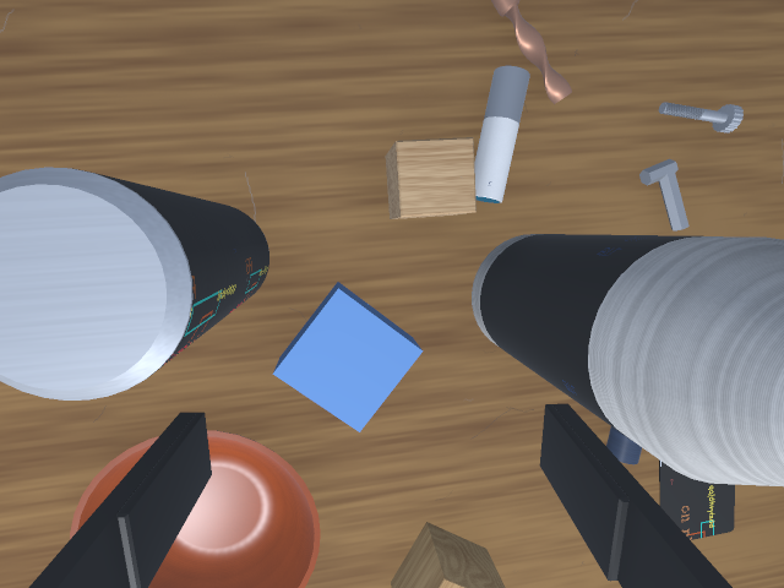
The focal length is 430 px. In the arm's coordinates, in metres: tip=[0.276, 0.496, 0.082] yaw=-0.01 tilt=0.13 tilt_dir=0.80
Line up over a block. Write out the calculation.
Block: at (347, 358)
Where the gripper would land: (359, 349)
Offset right in the image ≈ -0.006 m
Offset up in the image ≈ -0.004 m
Image right, in the arm's axes = (cos(yaw), sin(yaw)) = (cos(-0.01), sin(-0.01)) = (1.000, -0.010)
Image up, in the arm's axes = (-sin(yaw), cos(yaw)) = (0.010, 1.000)
Move = offset right × image right + offset up × image up = -0.006 × (1.000, -0.010) + (-0.004) × (0.010, 1.000) = (-0.006, -0.004) m
Goal = tip + move = (0.276, 0.496) + (-0.006, -0.004) = (0.270, 0.492) m
Distance to move = √((-0.006)² + (-0.004)²) = 0.007 m
Lined up to begin with (within 0.02 m)? 0.007 < 0.02, so yes
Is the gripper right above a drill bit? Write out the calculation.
Drill bit: at (534, 49)
Where the gripper would land: (359, 349)
Offset right in the image ≈ 0.095 m
Offset up in the image ≈ 0.150 m
Image right, in the arm's axes = (cos(yaw), sin(yaw)) = (cos(-0.01), sin(-0.01)) = (1.000, -0.010)
Image up, in the arm's axes = (-sin(yaw), cos(yaw)) = (0.010, 1.000)
Move = offset right × image right + offset up × image up = 0.095 × (1.000, -0.010) + 0.150 × (0.010, 1.000) = (0.097, 0.149) m
Goal = tip + move = (0.276, 0.496) + (0.097, 0.149) = (0.373, 0.645) m
Distance to move = √(0.097² + 0.149²) = 0.178 m
Lined up (within 0.02 m)? 0.178 ≥ 0.02, so no
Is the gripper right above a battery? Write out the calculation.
Battery: at (500, 132)
Where the gripper would land: (359, 349)
Offset right in the image ≈ 0.073 m
Offset up in the image ≈ 0.106 m
Image right, in the arm's axes = (cos(yaw), sin(yaw)) = (cos(-0.01), sin(-0.01)) = (1.000, -0.010)
Image up, in the arm's axes = (-sin(yaw), cos(yaw)) = (0.010, 1.000)
Move = offset right × image right + offset up × image up = 0.073 × (1.000, -0.010) + 0.106 × (0.010, 1.000) = (0.074, 0.105) m
Goal = tip + move = (0.276, 0.496) + (0.074, 0.105) = (0.350, 0.601) m
Distance to move = √(0.074² + 0.105²) = 0.128 m
Lined up (within 0.02 m)? 0.128 ≥ 0.02, so no
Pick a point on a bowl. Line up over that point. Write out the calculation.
Bowl: at (230, 520)
Where the gripper would land: (359, 349)
Offset right in the image ≈ -0.072 m
Offset up in the image ≈ -0.102 m
Image right, in the arm's axes = (cos(yaw), sin(yaw)) = (cos(-0.01), sin(-0.01)) = (1.000, -0.010)
Image up, in the arm's axes = (-sin(yaw), cos(yaw)) = (0.010, 1.000)
Move = offset right × image right + offset up × image up = -0.072 × (1.000, -0.010) + (-0.102) × (0.010, 1.000) = (-0.073, -0.101) m
Goal = tip + move = (0.276, 0.496) + (-0.073, -0.101) = (0.203, 0.395) m
Distance to move = √((-0.073)² + (-0.101)²) = 0.125 m
Lined up to begin with (within 0.02 m)? 0.125 ≥ 0.02, so no
